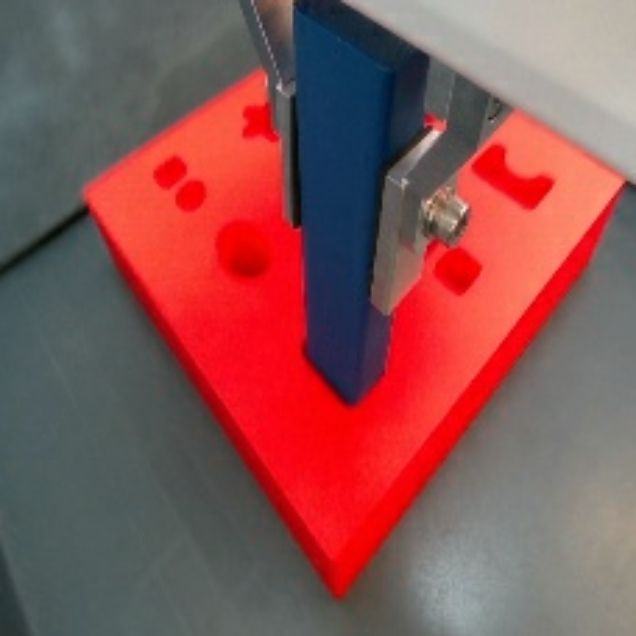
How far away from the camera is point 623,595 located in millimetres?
188

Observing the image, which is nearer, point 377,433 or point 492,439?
point 377,433

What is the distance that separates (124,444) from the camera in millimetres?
240

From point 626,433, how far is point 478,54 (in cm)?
21.8

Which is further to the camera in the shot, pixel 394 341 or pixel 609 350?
pixel 609 350

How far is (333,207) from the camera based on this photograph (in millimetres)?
135

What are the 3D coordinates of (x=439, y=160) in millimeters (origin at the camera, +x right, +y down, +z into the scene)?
(32, -31, 114)

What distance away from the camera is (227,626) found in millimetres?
193

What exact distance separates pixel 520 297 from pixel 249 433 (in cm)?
13.5

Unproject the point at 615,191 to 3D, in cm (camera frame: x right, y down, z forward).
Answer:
(16.3, -5.2, 23.7)

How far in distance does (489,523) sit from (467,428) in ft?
0.122

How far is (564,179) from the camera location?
0.796ft

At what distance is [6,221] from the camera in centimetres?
30.8

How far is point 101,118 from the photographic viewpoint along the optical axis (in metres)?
0.337

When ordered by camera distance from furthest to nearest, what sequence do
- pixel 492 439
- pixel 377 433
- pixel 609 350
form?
pixel 609 350, pixel 492 439, pixel 377 433

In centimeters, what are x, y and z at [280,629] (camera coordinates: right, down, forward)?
(-1.7, 10.4, 19.1)

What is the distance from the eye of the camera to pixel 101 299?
293 millimetres

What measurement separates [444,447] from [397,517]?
0.034 m

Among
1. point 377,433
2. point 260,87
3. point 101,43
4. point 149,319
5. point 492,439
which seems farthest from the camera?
point 101,43

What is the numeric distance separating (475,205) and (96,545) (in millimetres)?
237

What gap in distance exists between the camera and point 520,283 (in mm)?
211

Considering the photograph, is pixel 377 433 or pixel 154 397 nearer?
pixel 377 433

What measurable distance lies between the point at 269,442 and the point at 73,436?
13.4cm
